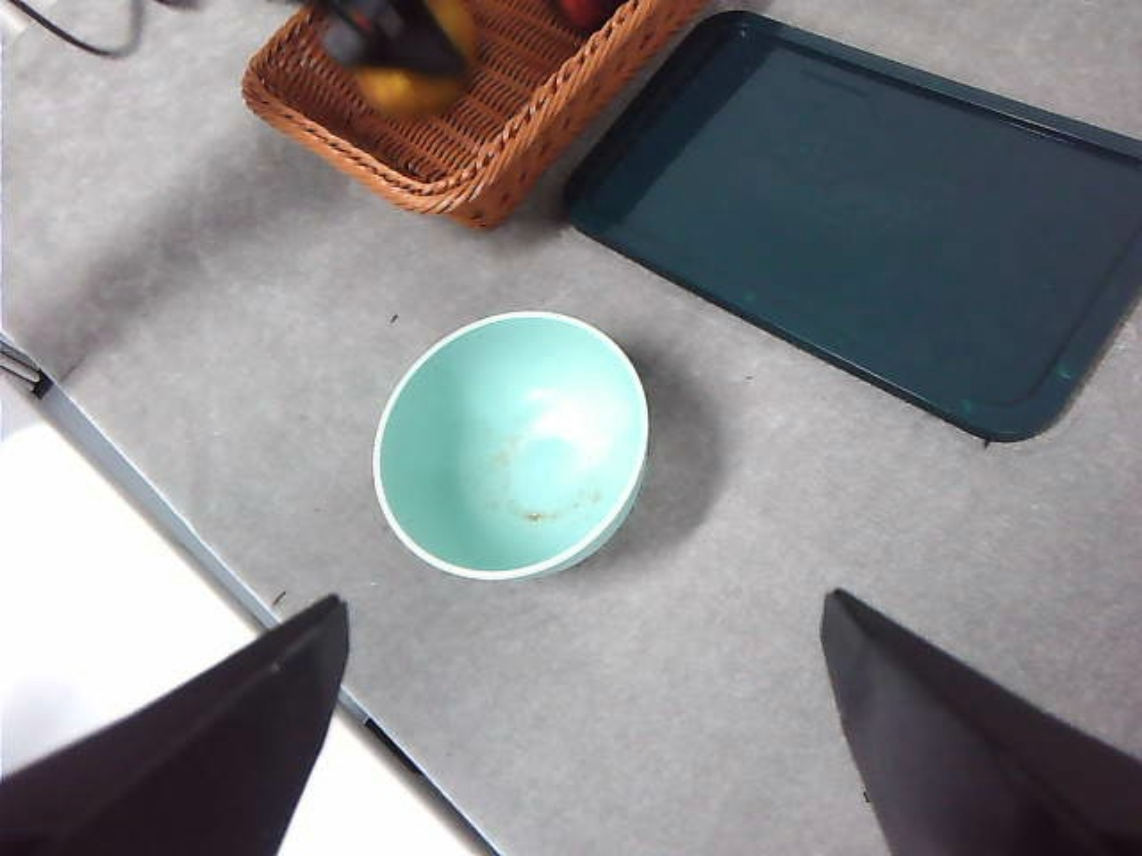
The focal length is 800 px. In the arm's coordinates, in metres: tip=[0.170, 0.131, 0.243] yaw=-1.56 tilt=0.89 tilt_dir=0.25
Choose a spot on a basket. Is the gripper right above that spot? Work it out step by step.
Basket: at (471, 107)
Going straight down, the gripper lands at: (744, 763)
Gap right in the image ≈ -0.125 m
Gap up in the image ≈ 0.359 m
Image right, in the arm's axes = (cos(yaw), sin(yaw)) = (cos(-1.56), sin(-1.56)) = (0.011, -1.000)
Image up, in the arm's axes = (-sin(yaw), cos(yaw)) = (1.000, 0.011)
Move = gap right × image right + gap up × image up = -0.125 × (0.011, -1.000) + 0.359 × (1.000, 0.011) = (0.358, 0.129) m
Target = tip + move = (0.170, 0.131) + (0.358, 0.129) = (0.528, 0.260) m
Length of the move = √(0.358² + 0.129²) = 0.381 m
Lined up (within 0.02 m)? 0.381 ≥ 0.02, so no
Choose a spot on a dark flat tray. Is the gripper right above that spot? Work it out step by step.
Dark flat tray: at (884, 213)
Going straight down, the gripper lands at: (744, 763)
Gap right in the image ≈ 0.089 m
Gap up in the image ≈ 0.243 m
Image right, in the arm's axes = (cos(yaw), sin(yaw)) = (cos(-1.56), sin(-1.56)) = (0.011, -1.000)
Image up, in the arm's axes = (-sin(yaw), cos(yaw)) = (1.000, 0.011)
Move = gap right × image right + gap up × image up = 0.089 × (0.011, -1.000) + 0.243 × (1.000, 0.011) = (0.244, -0.086) m
Target = tip + move = (0.170, 0.131) + (0.244, -0.086) = (0.414, 0.045) m
Length of the move = √(0.244² + (-0.086)²) = 0.259 m
Lined up (within 0.02 m)? 0.259 ≥ 0.02, so no
